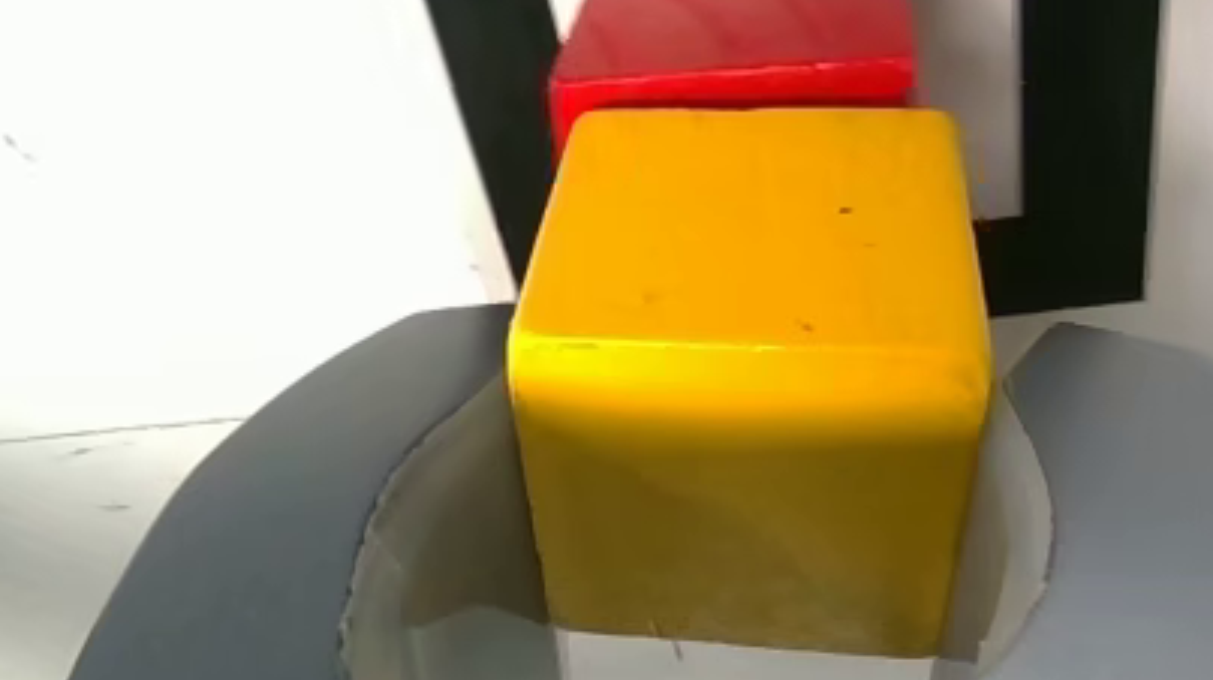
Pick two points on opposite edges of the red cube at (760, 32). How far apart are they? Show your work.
Physical span ≈ 4.2 cm
Edge pixels: (554, 67), (916, 7)
Apparent span = √((916 - 554)² + (67 - 7)²) = 367 px
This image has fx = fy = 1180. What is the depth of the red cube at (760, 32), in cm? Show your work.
Distance from the camera = focal length · physical span / apparent span = 1180 · 4.2 / 367 = 13.5 cm
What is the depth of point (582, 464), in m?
0.104
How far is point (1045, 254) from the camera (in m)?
0.177
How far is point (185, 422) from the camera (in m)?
0.231
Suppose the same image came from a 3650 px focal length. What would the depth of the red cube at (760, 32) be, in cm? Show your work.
Distance from the camera = focal length · physical span / apparent span = 3650 · 4.2 / 367 = 41.8 cm
